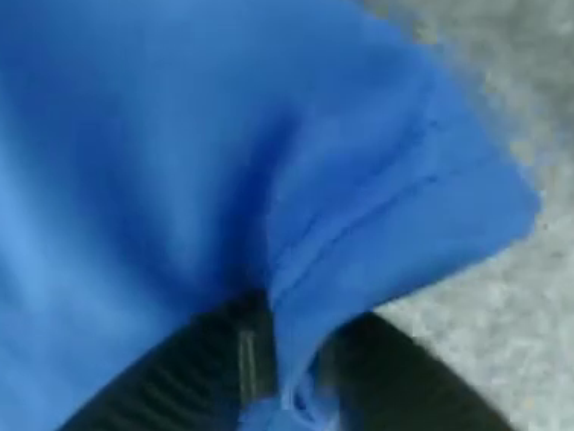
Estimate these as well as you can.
What depth does the camera see point <424, 169> at?
(a) 29.0 cm
(b) 10.1 cm
(c) 49.2 cm
(d) 17.1 cm
(b) 10.1 cm
How far from the camera would you say point <244, 11> is?
(a) 9.1 cm
(b) 18.2 cm
(a) 9.1 cm
Say whether point <431, 168> is located less than 4 cm from the camera that shot this.
(a) Yes
(b) No
(b) No
How far is point <548, 201> to point <440, 250>?
(a) 2.2 cm
(b) 4.4 cm
(a) 2.2 cm
Range to point <548, 201>?
(a) 3.7 cm
(b) 6.4 cm
(c) 11.1 cm
(d) 2.2 cm
(c) 11.1 cm
Guess how far point <387, 98> is from the lens.
(a) 2.1 cm
(b) 9.7 cm
(c) 3.4 cm
(d) 5.8 cm
(b) 9.7 cm
From point <387, 98>, how far is point <431, 168>?
1.3 cm
Give me the depth of point <204, 381>.
(a) 10.5 cm
(b) 5.9 cm
(a) 10.5 cm
